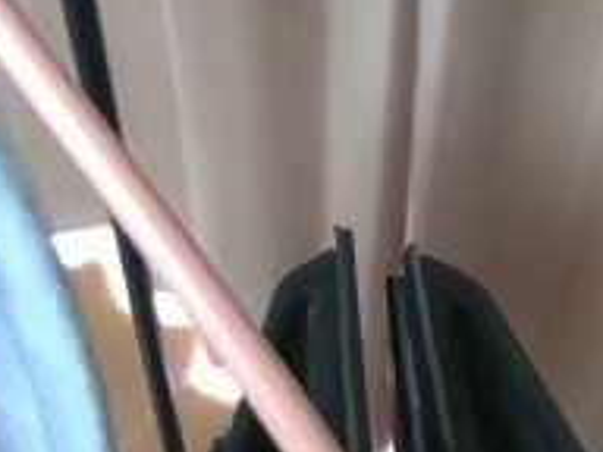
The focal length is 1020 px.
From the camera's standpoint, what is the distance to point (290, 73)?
0.757 m

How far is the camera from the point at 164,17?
2.794 feet

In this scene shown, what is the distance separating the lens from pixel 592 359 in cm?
86.1

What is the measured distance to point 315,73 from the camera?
29.69 inches

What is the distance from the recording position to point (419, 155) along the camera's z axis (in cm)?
80.8

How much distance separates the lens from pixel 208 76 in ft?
2.641

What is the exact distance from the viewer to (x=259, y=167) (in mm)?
855

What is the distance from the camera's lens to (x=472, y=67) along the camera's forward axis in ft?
2.285

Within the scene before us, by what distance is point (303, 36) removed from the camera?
2.395 feet
